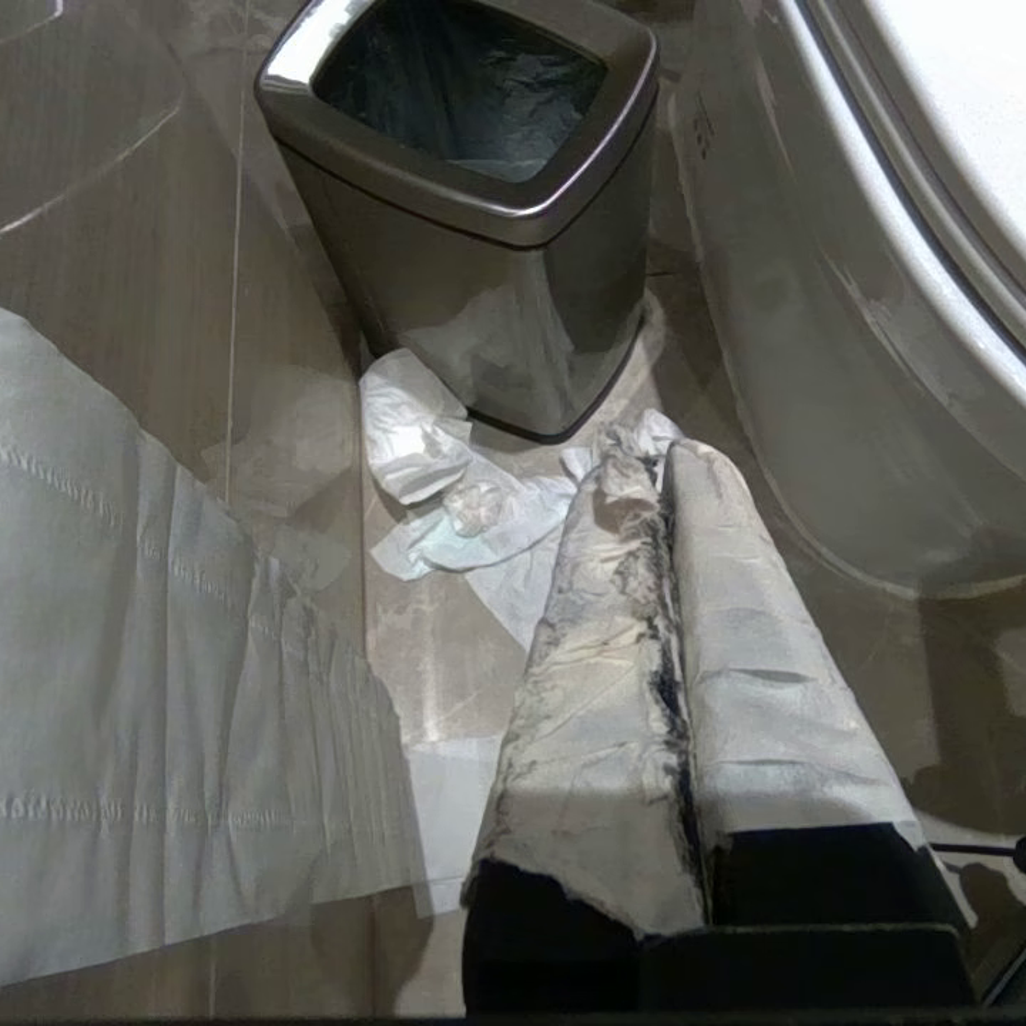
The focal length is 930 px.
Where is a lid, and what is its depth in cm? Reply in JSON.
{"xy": [465, 104], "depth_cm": 64.6}
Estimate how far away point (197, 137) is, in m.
0.506
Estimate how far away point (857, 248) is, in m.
0.398
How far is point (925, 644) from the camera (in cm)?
72.6
